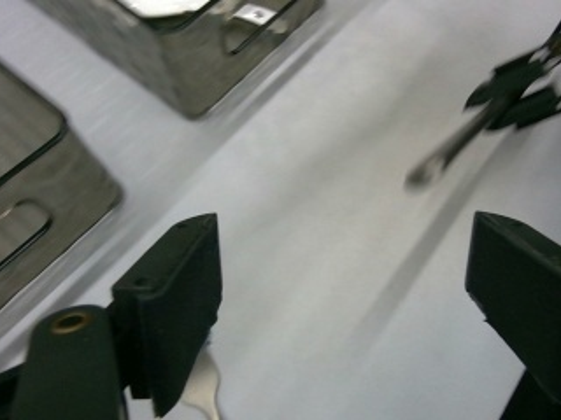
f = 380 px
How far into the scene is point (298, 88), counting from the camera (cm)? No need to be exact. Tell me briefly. Roughly 26 cm.
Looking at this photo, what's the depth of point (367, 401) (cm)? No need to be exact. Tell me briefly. Roughly 20 cm from the viewpoint.
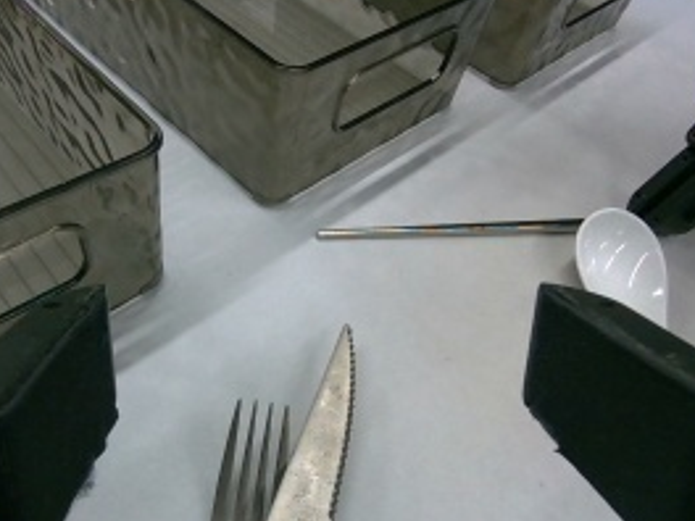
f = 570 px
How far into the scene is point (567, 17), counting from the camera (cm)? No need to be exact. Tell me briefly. Roughly 37 cm.
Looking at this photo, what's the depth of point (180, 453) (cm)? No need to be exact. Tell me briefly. Roughly 19 cm from the viewpoint.
